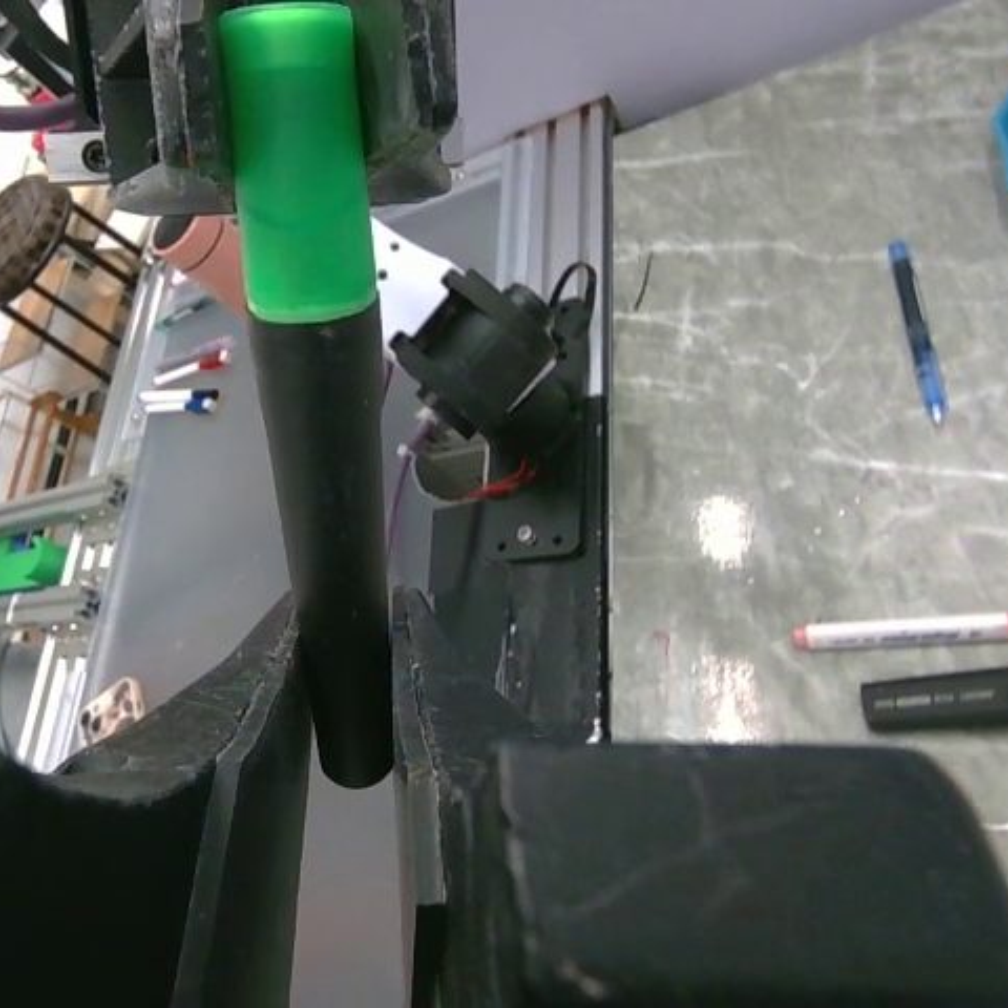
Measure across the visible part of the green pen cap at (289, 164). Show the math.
Physical span ≈ 1.3 cm
Edge pixels: (233, 170), (364, 158)
Span in pixels = √((364 − 233)² + (170 − 158)²) = 132 px
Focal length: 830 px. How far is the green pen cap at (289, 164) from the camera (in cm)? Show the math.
Distance = focal length × physical span ÷ span in pixels = 830 × 1.3 ÷ 132 = 8.2 cm
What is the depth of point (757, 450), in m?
0.490
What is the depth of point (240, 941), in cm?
6.3
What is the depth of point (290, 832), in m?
0.073
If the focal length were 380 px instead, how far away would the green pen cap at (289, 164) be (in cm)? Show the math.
Distance = focal length × physical span ÷ span in pixels = 380 × 1.3 ÷ 132 = 3.7 cm
